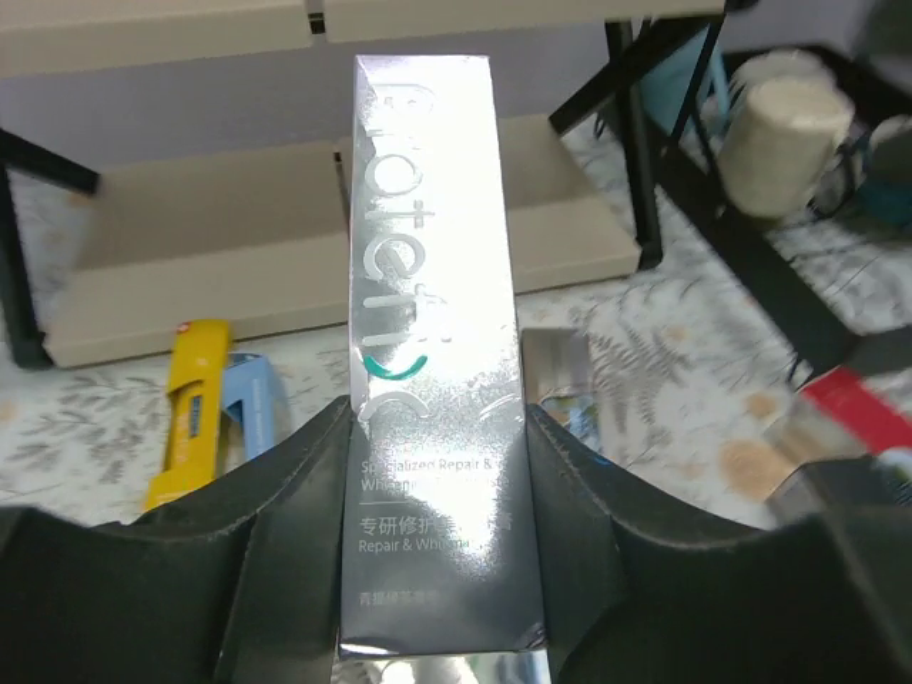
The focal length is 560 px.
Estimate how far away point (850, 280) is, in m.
0.48
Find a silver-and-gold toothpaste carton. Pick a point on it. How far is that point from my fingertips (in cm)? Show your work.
Where the fingertips would meet: at (439, 414), depth ≈ 14.9 cm
Silver-and-gold toothpaste carton: at (438, 535), depth ≈ 11.9 cm
Forward = object depth - fingertip depth = 11.9 - 14.9 = -3.0 cm
Right of the fingertips ≈ 0.0 cm
Down from the fingertips ≈ 2.2 cm
Straight-line distance = √(forward² + right² + down²) = √((-3.0)² + 0.0² + 2.2²) = 3.7 cm
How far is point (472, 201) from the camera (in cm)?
15.2
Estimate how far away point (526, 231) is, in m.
0.48
